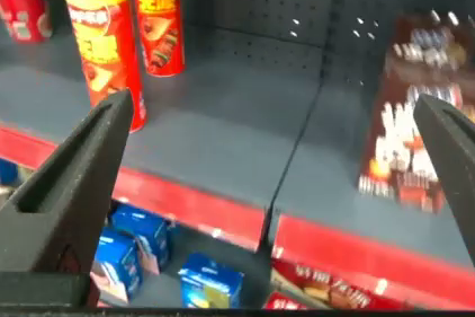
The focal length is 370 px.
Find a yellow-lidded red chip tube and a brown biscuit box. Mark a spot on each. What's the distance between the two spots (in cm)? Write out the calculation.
Yellow-lidded red chip tube: at (100, 35), depth ≈ 39.7 cm
Brown biscuit box: at (395, 134), depth ≈ 36.2 cm
Offset in the image plane ≈ 32.2 cm
Depth offset = 39.7 - 36.2 = 3.5 cm
Total distance = √(offset in the image plane² + depth offset²) = √(32.2² + 3.5²) = 32.4 cm
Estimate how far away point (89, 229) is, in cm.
8.9
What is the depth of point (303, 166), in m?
0.44
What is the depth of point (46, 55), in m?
0.63
